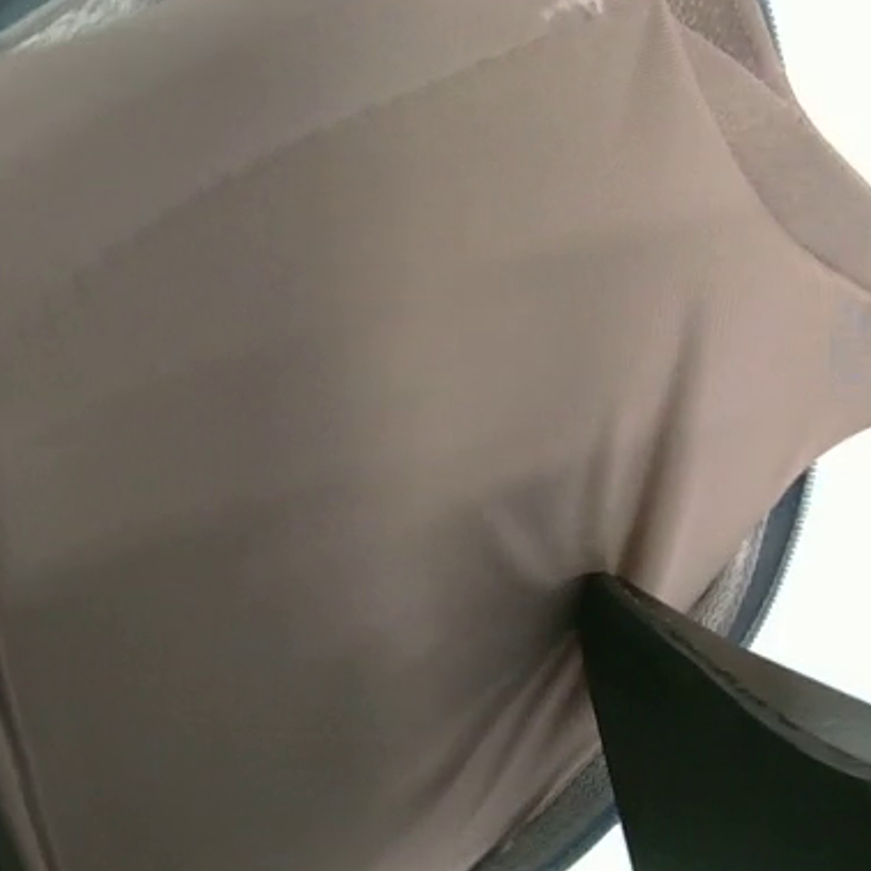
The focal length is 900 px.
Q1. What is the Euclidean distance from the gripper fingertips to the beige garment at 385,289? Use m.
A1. Estimated at 0.049 m.

